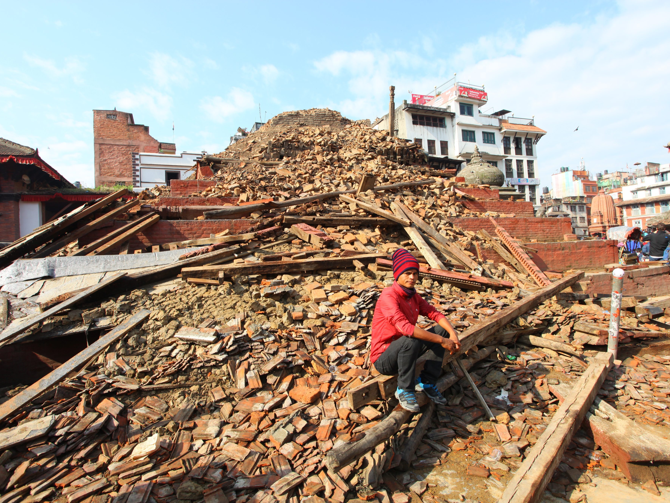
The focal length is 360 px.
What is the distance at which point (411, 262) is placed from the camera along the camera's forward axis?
3.37 meters

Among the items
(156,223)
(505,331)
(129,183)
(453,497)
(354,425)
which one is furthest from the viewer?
(129,183)

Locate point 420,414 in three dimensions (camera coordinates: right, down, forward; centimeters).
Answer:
(84, 158, 347)

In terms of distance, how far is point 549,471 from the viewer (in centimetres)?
261

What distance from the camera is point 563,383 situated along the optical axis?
413cm

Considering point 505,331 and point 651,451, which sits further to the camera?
point 505,331

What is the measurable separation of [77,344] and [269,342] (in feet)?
8.83

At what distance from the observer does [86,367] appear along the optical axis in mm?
4110

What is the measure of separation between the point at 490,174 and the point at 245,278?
13.0 m

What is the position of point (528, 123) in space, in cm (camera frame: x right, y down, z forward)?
(2522, -1675, 4597)

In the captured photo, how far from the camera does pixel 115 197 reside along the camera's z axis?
29.1 ft

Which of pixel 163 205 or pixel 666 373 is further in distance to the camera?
pixel 163 205

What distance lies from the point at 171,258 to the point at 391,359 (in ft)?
15.5

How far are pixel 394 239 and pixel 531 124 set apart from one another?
155 ft

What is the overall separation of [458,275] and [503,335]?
192cm

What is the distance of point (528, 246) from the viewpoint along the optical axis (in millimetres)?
9653

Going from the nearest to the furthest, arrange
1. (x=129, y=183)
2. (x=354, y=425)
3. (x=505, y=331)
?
(x=354, y=425), (x=505, y=331), (x=129, y=183)

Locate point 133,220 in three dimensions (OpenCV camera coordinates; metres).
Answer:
(-4.73, -0.74, 8.62)

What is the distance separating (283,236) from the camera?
7.83 meters

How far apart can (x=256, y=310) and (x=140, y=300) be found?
1676mm

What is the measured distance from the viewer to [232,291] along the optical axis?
5322mm

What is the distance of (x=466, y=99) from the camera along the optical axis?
41.2m

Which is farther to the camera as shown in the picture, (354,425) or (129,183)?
(129,183)
